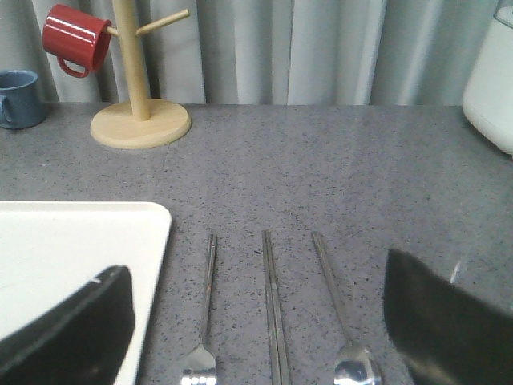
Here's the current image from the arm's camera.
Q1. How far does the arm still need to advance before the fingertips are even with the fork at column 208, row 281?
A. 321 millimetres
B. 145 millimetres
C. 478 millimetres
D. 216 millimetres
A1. D

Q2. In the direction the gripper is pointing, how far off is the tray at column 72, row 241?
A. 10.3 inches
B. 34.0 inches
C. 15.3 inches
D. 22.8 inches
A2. A

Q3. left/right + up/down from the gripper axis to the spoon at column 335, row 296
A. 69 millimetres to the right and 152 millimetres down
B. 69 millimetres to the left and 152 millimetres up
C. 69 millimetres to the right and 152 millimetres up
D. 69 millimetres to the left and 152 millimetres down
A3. A

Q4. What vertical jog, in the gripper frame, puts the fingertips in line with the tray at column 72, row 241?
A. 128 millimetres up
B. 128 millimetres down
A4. B

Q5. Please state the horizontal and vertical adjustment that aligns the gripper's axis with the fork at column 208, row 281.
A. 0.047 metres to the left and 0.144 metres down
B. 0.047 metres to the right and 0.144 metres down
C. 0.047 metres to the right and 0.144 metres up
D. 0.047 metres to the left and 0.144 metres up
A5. A

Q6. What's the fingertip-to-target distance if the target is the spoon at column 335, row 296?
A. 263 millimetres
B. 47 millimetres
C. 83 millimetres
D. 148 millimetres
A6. A

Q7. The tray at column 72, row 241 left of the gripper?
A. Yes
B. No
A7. A

